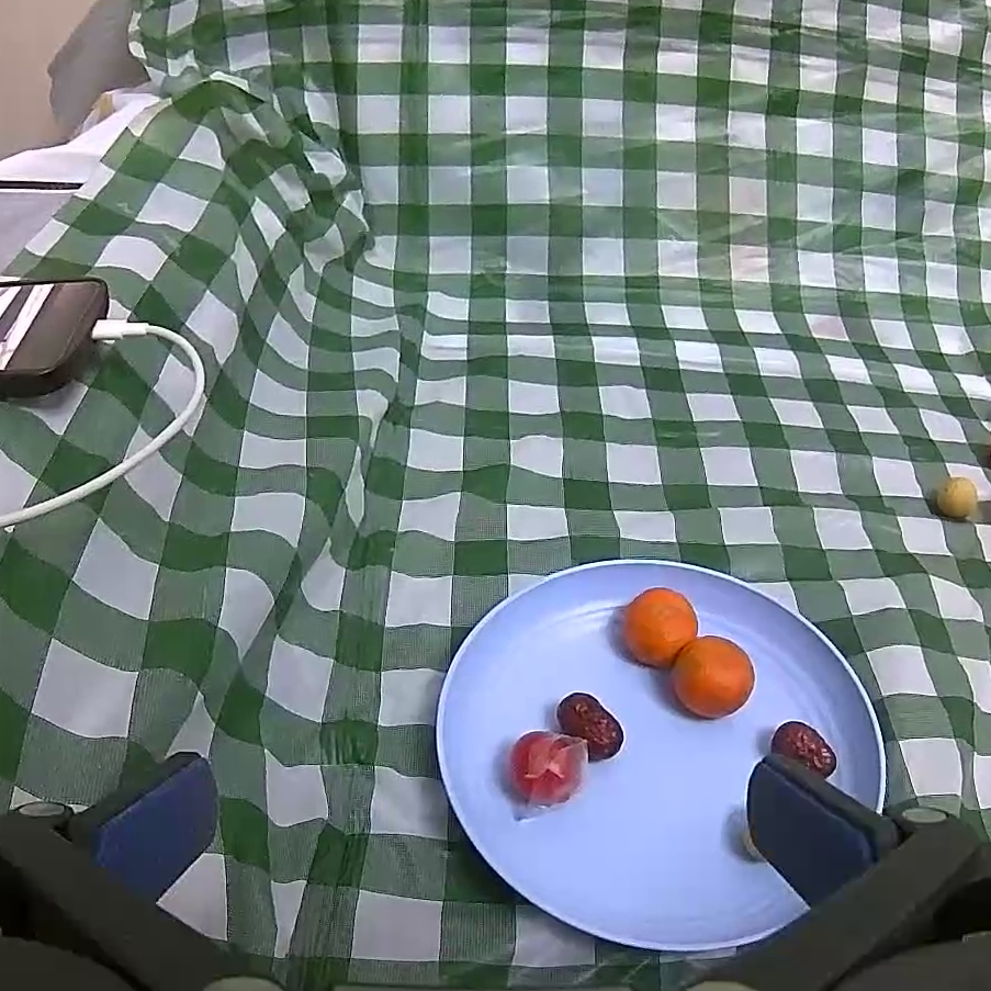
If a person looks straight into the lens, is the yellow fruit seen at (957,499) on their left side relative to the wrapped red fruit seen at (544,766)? yes
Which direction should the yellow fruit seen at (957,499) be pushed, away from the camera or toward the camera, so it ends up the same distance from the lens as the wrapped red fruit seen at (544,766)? toward the camera
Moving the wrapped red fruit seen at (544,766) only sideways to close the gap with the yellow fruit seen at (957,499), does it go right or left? right
